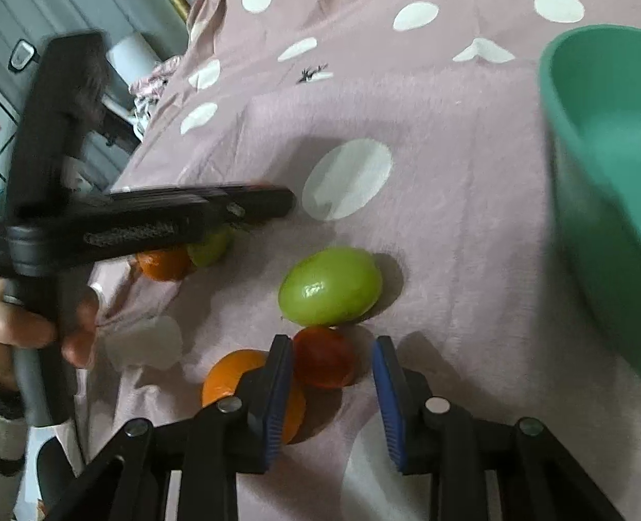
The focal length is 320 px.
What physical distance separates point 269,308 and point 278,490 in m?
0.107

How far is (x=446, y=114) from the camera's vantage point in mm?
188

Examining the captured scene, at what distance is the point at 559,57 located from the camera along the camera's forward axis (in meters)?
0.089

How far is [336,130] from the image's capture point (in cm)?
24.1

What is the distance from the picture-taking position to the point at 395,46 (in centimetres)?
30.7

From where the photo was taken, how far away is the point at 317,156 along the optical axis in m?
0.240

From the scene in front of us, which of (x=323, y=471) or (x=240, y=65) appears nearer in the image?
(x=323, y=471)

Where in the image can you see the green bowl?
(590, 146)

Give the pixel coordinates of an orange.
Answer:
[235, 378]

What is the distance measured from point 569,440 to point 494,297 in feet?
0.221

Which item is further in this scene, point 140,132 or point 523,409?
point 140,132

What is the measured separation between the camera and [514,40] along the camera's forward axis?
226 millimetres

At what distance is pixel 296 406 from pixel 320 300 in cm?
4.7

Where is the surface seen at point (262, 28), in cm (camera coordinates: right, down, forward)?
(-11.6, -43.9, 47.3)

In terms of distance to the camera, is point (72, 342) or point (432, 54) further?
point (432, 54)

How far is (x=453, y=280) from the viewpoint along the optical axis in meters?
0.131

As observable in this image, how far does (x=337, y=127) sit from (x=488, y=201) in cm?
15.0

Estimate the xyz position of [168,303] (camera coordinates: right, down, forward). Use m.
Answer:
(-0.123, 0.034, 0.233)

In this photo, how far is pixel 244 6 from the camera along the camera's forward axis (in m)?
0.455
